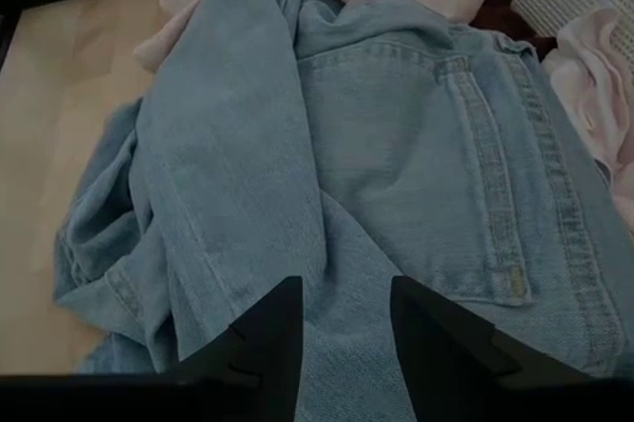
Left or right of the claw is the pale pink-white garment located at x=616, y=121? Right
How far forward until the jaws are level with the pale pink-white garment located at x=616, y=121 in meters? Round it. Around 0.12 m
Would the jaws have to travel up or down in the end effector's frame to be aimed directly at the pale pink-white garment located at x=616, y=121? Up
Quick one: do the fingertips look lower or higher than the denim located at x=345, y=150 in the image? Lower
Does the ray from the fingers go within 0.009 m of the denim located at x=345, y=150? No
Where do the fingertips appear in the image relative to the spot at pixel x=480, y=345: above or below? Above
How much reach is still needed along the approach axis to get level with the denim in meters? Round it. Around 0.11 m
